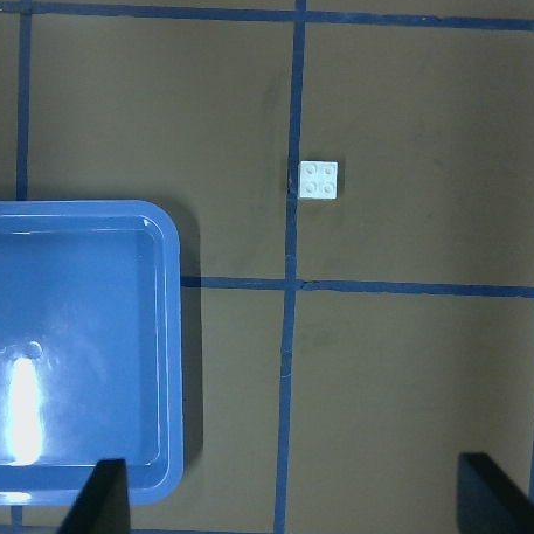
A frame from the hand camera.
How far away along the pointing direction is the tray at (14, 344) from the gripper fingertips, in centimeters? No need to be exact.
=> ~34 cm
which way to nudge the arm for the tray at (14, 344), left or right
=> left
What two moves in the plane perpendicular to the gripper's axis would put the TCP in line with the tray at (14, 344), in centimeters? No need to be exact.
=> 23 cm left, 5 cm down
